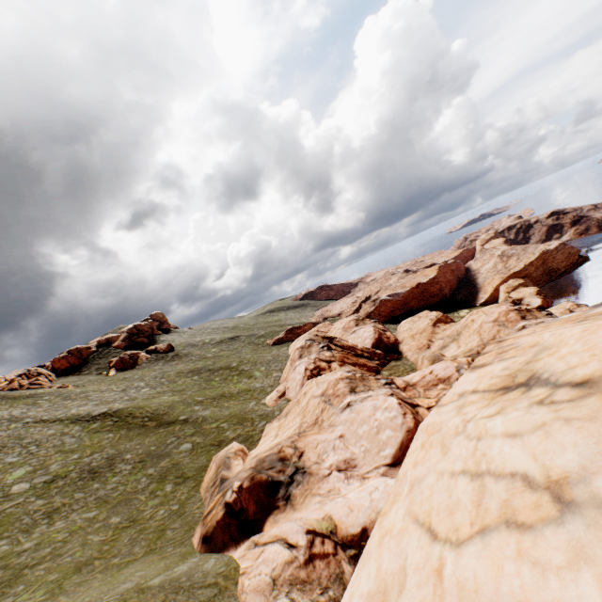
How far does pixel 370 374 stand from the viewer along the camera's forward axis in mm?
38969

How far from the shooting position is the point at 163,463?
28219 millimetres

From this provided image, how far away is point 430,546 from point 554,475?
1.40 m

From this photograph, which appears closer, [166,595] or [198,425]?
[166,595]

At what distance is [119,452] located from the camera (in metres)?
30.2

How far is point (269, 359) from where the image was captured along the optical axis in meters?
57.5

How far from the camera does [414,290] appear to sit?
2921 inches

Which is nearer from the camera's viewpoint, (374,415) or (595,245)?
(374,415)

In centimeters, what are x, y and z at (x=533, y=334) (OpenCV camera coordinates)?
(437, 63, 565)

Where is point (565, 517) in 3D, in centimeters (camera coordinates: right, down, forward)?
(192, 157, 218)

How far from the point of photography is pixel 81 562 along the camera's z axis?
17781 millimetres

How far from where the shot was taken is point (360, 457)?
2088 centimetres

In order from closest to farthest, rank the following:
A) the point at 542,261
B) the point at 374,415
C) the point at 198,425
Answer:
the point at 374,415
the point at 198,425
the point at 542,261

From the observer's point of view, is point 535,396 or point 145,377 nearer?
point 535,396

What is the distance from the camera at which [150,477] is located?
26422 millimetres

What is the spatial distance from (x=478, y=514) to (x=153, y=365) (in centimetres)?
7041

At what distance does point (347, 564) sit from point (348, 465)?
21.0 ft

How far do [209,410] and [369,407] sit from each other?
915 inches

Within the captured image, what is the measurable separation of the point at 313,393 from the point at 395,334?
97.8ft

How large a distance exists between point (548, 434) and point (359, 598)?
2.67 meters

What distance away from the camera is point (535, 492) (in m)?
2.50

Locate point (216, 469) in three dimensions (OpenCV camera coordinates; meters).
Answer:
(-6.72, 13.47, 24.02)

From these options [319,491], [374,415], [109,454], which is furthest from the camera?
[109,454]
